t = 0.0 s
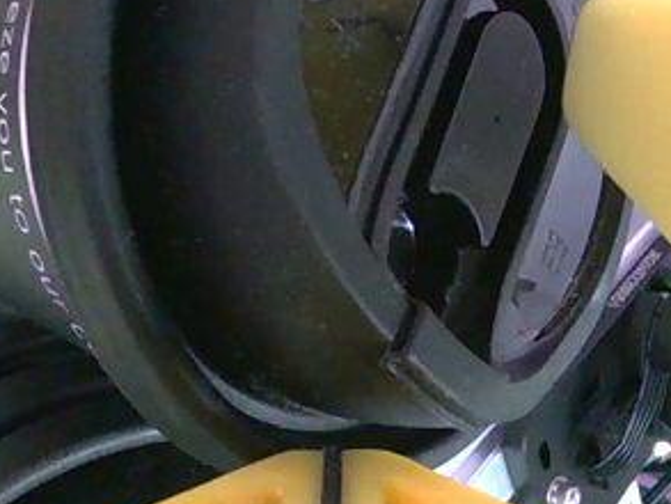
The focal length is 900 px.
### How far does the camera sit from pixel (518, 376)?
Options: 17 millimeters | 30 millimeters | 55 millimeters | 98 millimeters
98 millimeters

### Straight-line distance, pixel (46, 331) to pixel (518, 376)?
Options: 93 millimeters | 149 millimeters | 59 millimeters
93 millimeters

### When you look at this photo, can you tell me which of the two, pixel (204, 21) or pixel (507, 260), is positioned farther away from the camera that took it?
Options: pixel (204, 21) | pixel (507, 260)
pixel (507, 260)

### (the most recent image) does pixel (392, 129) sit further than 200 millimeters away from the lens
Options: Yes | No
No

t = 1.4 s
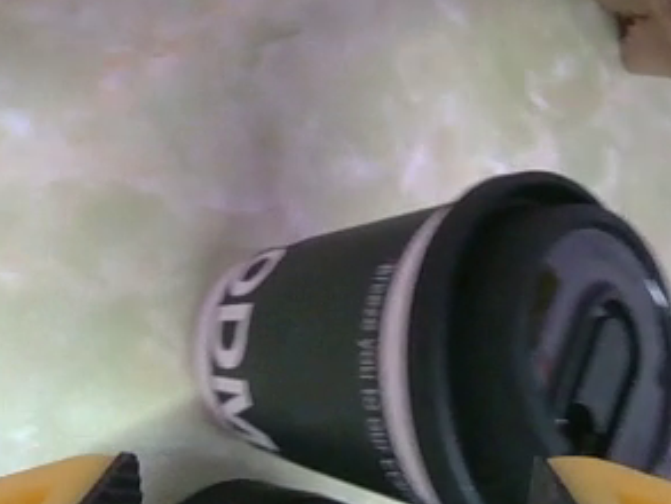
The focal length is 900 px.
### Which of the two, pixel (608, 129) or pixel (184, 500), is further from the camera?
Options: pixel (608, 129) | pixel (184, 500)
pixel (608, 129)

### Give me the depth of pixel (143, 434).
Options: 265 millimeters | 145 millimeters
265 millimeters

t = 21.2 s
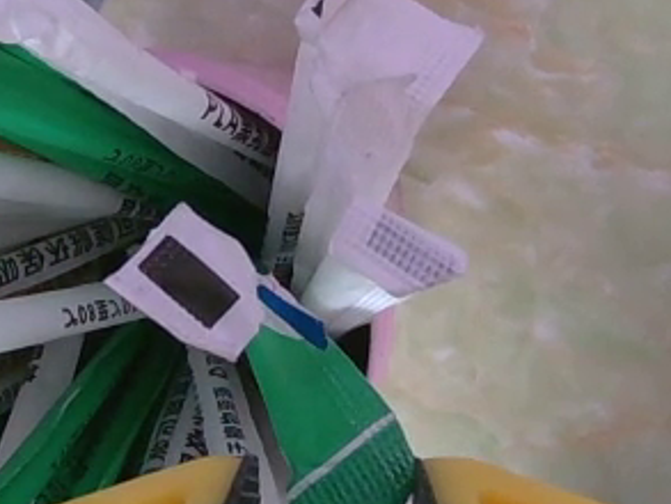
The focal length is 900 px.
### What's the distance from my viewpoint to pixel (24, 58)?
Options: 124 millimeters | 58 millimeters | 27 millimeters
124 millimeters

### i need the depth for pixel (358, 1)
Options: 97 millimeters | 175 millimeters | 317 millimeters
97 millimeters

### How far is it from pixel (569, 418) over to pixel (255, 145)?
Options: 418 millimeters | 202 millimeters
202 millimeters

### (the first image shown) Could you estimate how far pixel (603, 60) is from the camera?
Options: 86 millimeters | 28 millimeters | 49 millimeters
86 millimeters

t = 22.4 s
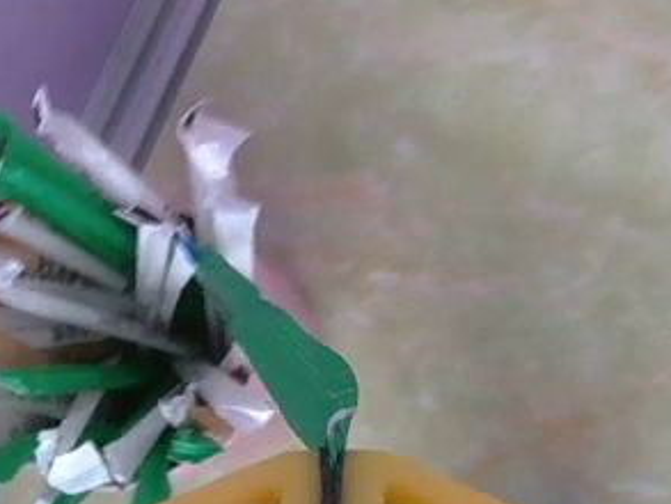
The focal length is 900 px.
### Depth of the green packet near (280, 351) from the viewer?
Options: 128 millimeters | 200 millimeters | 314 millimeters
128 millimeters

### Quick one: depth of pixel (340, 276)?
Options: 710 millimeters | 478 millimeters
478 millimeters

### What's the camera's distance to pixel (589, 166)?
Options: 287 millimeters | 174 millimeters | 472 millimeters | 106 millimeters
472 millimeters

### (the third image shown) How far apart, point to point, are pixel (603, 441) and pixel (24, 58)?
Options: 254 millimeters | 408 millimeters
254 millimeters

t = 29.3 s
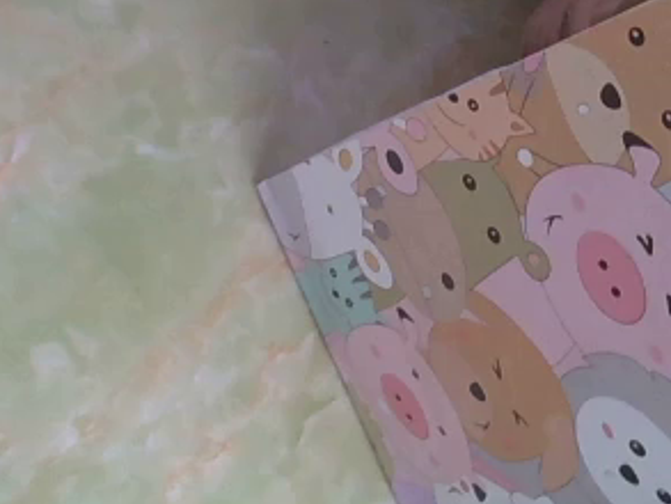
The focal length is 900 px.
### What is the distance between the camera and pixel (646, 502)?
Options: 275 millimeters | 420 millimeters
275 millimeters

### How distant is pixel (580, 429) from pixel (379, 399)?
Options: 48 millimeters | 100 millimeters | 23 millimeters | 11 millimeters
100 millimeters

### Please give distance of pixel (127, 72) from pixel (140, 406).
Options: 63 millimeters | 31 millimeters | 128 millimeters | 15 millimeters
128 millimeters

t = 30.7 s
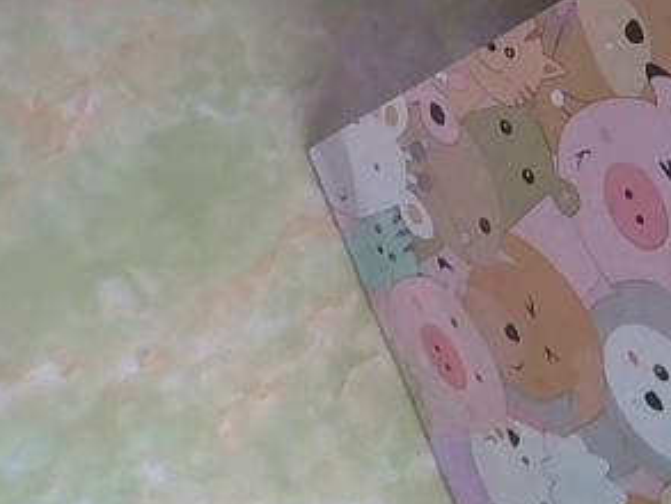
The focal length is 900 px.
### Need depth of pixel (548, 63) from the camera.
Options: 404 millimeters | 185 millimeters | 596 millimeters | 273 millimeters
273 millimeters

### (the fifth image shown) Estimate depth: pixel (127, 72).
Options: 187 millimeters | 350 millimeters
350 millimeters

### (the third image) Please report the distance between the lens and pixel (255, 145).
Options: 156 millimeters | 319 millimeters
156 millimeters

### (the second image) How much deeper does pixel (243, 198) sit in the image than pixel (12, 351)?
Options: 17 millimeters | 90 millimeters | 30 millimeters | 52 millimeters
52 millimeters

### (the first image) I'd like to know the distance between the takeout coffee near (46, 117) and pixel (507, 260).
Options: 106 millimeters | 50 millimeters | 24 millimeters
50 millimeters

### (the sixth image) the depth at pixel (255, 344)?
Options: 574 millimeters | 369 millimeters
369 millimeters

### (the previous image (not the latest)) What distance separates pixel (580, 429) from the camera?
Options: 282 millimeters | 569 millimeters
282 millimeters

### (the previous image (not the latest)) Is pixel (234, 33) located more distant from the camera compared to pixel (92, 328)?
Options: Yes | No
Yes

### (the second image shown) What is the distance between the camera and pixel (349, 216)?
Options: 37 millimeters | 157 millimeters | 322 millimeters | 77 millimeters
322 millimeters

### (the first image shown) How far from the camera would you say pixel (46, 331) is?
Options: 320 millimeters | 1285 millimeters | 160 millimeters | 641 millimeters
160 millimeters

